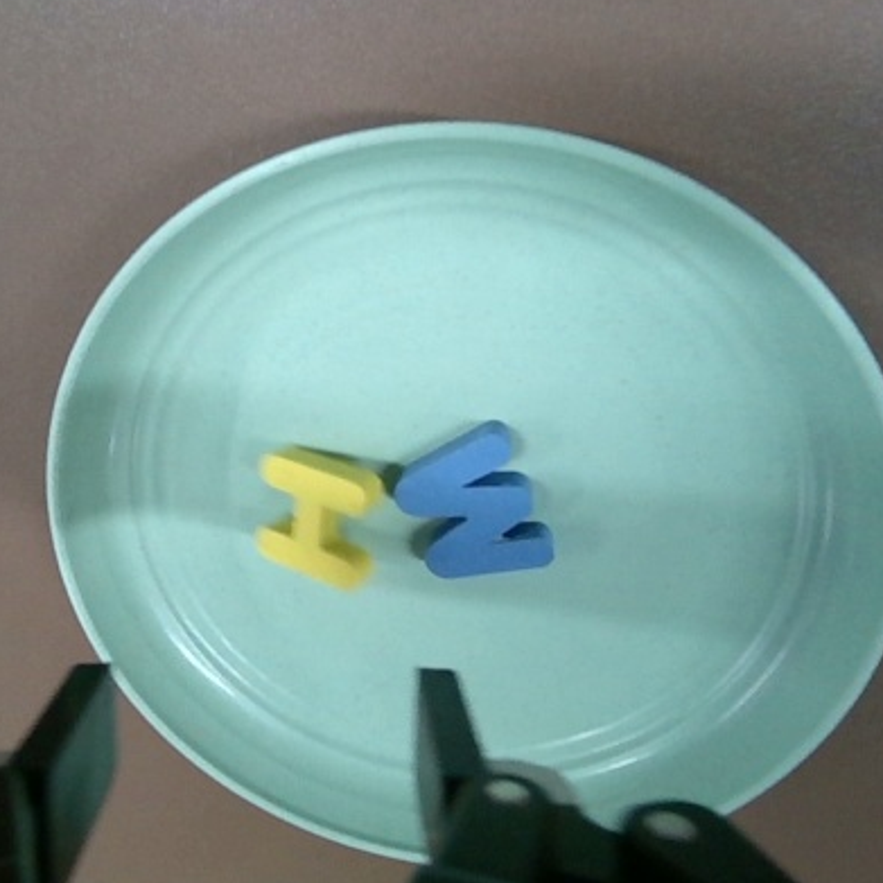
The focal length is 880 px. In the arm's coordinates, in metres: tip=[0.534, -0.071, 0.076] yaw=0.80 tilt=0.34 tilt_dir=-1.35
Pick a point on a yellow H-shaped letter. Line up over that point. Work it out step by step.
Yellow H-shaped letter: pixel (324, 486)
Where the gripper would land: (327, 549)
Error right in the image ~ -0.001 m
Error up in the image ~ 0.017 m
Image right, in the arm's axes = (cos(yaw), sin(yaw)) = (cos(0.80), sin(0.80)) = (0.697, 0.717)
Image up, in the arm's axes = (-sin(yaw), cos(yaw)) = (-0.717, 0.697)
Move = error right * image right + error up * image up = -0.001 * (0.697, 0.717) + 0.017 * (-0.717, 0.697) = (-0.013, 0.011) m
New position = tip + move = (0.534, -0.071) + (-0.013, 0.011) = (0.521, -0.060) m
Length of the move = sqrt((-0.013)**2 + 0.011**2) = 0.017 m
Already lined up (within 0.02 m)? 0.017 < 0.02, so yes
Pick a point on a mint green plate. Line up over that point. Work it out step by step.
Mint green plate: pixel (373, 294)
Where the gripper would land: (327, 549)
Error right in the image ~ 0.010 m
Error up in the image ~ 0.066 m
Image right, in the arm's axes = (cos(yaw), sin(yaw)) = (cos(0.80), sin(0.80)) = (0.697, 0.717)
Image up, in the arm's axes = (-sin(yaw), cos(yaw)) = (-0.717, 0.697)
Move = error right * image right + error up * image up = 0.010 * (0.697, 0.717) + 0.066 * (-0.717, 0.697) = (-0.040, 0.053) m
New position = tip + move = (0.534, -0.071) + (-0.040, 0.053) = (0.494, -0.018) m
Length of the move = sqrt((-0.040)**2 + 0.053**2) = 0.066 m
Already lined up (within 0.02 m)? 0.066 >= 0.02, so no
